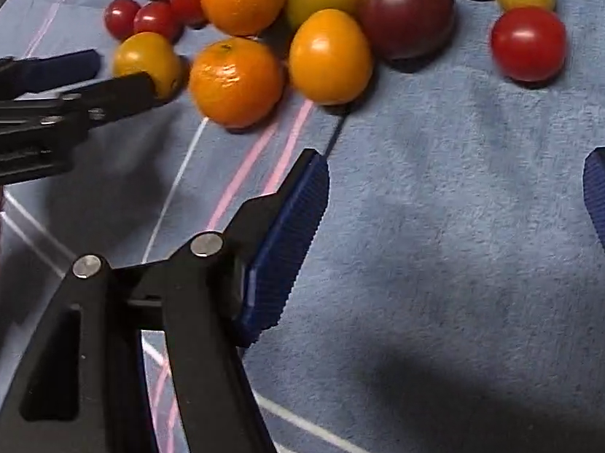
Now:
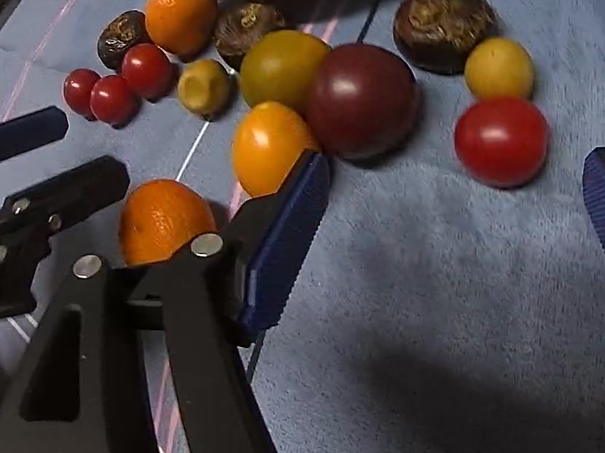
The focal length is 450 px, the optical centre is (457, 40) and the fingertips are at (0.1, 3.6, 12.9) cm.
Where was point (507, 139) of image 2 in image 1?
[535, 37]
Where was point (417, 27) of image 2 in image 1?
out of view
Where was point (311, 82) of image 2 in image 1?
out of view
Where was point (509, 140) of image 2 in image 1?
[536, 38]
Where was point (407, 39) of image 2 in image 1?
out of view
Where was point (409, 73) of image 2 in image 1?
out of view
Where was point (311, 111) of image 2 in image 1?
[364, 17]
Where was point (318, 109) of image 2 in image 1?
[370, 15]
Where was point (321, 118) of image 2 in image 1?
[373, 23]
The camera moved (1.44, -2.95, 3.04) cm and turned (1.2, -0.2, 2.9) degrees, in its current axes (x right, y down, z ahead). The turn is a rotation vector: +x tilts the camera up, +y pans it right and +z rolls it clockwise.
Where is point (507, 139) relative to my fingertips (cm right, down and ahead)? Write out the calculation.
Match in image 1: (535, 37)
Lens distortion: small
With the camera's turn undone = (535, 37) rotated by (-1.2, 0.2, -2.9) degrees = (537, 42)
Shift in y = 42 - 139 = -97 px
Pixels from centre = 42 - 40 = 2 px
Depth = (focal length * move down - pixels from centre * move ahead) / shift = (450 * (-2.95) - 2 * 3.04) / (-97) = (-1327.5 - 6.08) / (-97) = -1333.58 / (-97) = 13.7 cm
Right of the camera = (x - centre x) * depth / focal length = (507 - 457) * 13.7 / 450 = 1.5 cm
Down from the camera = (y - centre y) * depth / focal length = (139 - 40) * 13.7 / 450 = 3.0 cm
Offset = (right, down, depth) - fingertips = (1.5, 3.0, 13.7) - (0.1, 3.6, 12.9) = (1.4, -0.6, 0.8) cm
Between the fingers? maybe
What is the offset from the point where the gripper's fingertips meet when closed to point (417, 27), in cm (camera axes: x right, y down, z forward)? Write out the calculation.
Match in image 1: out of view, so can't triangulate
Depth: about 17.9 cm
Right of the camera = (x - centre x) * depth / focal length = (417 - 457) * 17.9 / 450 = -1.6 cm
Down from the camera = (y - centre y) * depth / focal length = (27 - 40) * 17.9 / 450 = -0.5 cm
Offset = (right, down, depth) - fingertips = (-1.6, -0.5, 17.9) - (0.1, 3.6, 12.9) = (-1.7, -4.1, 5.0) cm
Between the fingers? no
